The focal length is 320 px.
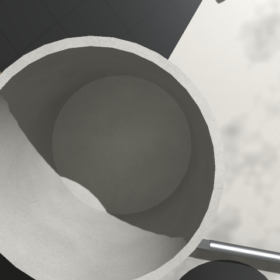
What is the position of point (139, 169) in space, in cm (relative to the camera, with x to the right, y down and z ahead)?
(0.0, 1.6, 17.1)

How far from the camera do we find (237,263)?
174 mm

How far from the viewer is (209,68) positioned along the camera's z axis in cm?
16.9

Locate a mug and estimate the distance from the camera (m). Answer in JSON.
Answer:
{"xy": [89, 163], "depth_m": 0.173}

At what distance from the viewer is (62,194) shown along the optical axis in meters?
0.164

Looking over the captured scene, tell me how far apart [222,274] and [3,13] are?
0.177 metres

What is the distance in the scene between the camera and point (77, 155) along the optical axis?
0.173m

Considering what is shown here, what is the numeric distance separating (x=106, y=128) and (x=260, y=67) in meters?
0.088

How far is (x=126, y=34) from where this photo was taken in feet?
0.559

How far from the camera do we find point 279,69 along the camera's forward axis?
0.166m

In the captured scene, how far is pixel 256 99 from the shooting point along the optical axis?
0.553 feet

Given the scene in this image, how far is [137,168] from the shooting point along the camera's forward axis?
0.562ft

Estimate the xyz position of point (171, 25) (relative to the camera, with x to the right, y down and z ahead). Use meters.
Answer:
(0.017, -0.061, 0.168)

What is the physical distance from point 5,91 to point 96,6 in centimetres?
8.9
